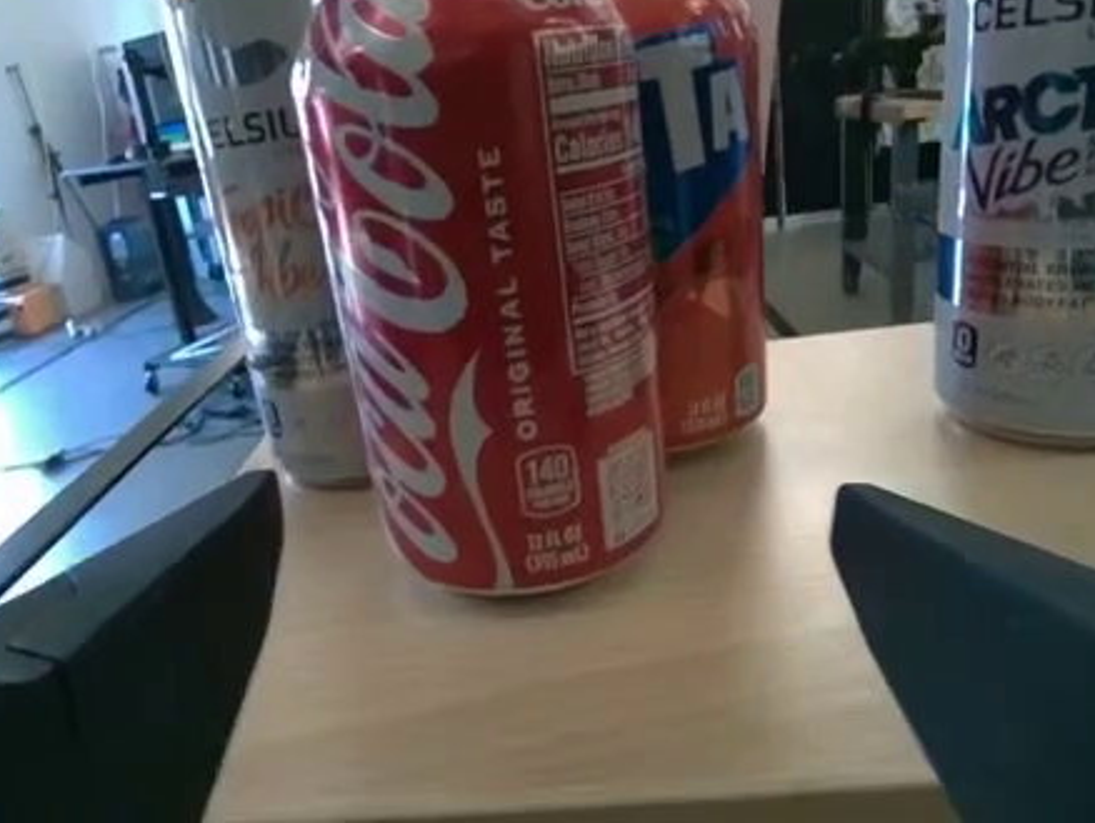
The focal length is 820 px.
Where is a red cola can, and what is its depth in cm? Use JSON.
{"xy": [466, 68], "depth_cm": 13.0}
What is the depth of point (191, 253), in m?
3.977
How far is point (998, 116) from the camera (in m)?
0.180
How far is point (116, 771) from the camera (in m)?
0.067
